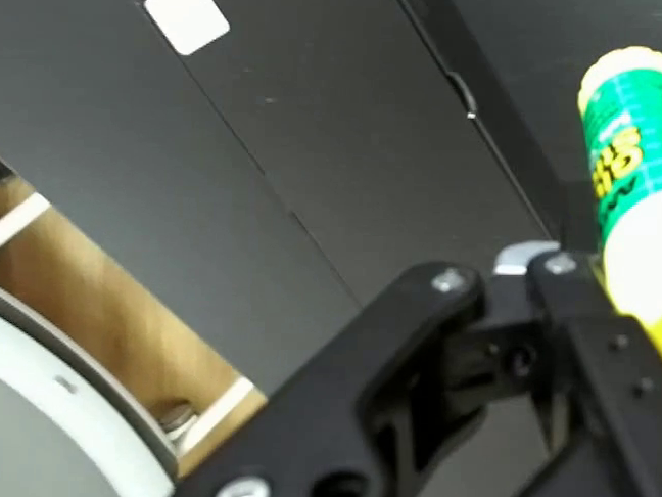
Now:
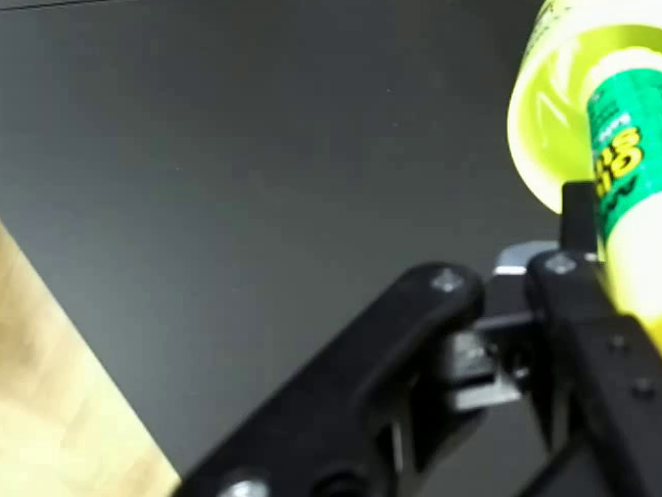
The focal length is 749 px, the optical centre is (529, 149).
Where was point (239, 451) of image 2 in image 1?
on the gripper
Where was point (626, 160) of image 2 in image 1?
moved
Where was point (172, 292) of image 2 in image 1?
out of view
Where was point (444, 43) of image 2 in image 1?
out of view
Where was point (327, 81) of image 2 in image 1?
hidden
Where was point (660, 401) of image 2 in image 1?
on the gripper
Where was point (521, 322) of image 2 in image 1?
on the gripper
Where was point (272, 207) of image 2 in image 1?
hidden
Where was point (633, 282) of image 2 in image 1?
moved
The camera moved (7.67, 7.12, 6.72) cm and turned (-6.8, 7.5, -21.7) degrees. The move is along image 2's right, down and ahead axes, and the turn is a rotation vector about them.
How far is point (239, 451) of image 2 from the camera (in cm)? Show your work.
Same point in image 1: it moves with the camera, so can't triangulate
Depth ≈ 8.5 cm
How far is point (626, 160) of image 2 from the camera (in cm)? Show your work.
Same point in image 1: it moved, so can't triangulate
Depth ≈ 16.0 cm
